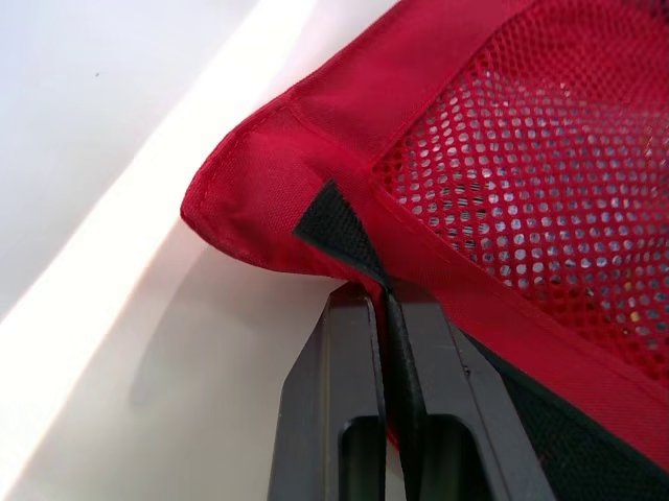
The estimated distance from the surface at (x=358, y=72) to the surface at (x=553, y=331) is 8.9 centimetres.
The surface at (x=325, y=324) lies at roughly 7.1 centimetres from the camera.
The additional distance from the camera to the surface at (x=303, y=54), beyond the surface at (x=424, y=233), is 2.6 centimetres.
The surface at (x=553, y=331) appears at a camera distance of 10.3 centimetres.
